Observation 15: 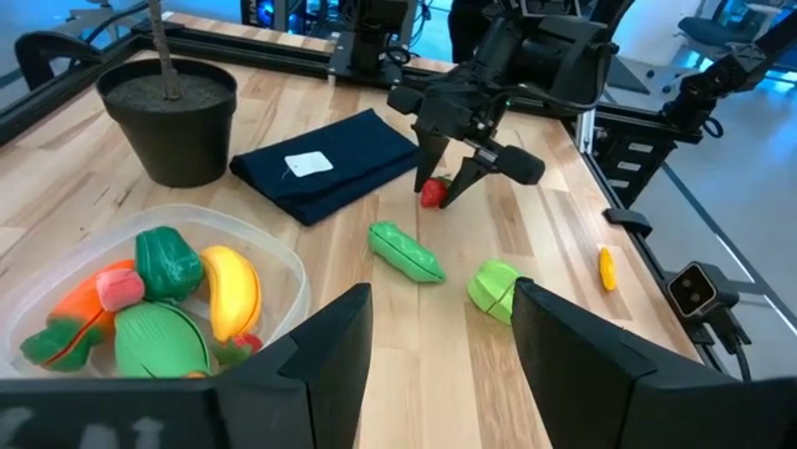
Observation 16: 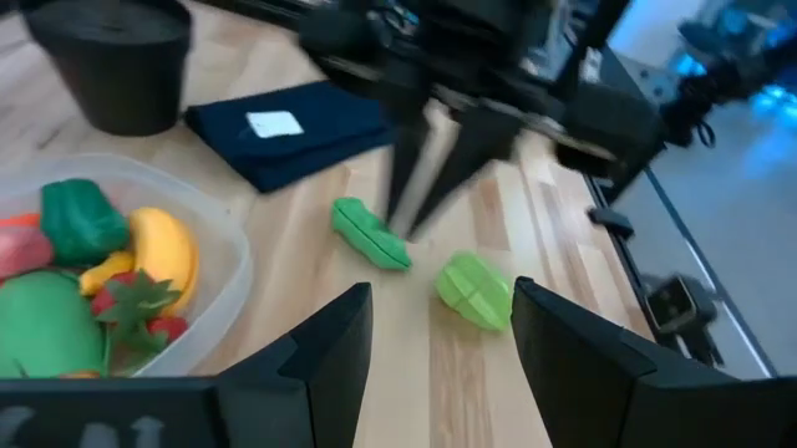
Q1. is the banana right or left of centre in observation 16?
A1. Left.

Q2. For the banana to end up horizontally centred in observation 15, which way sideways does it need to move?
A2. Right.

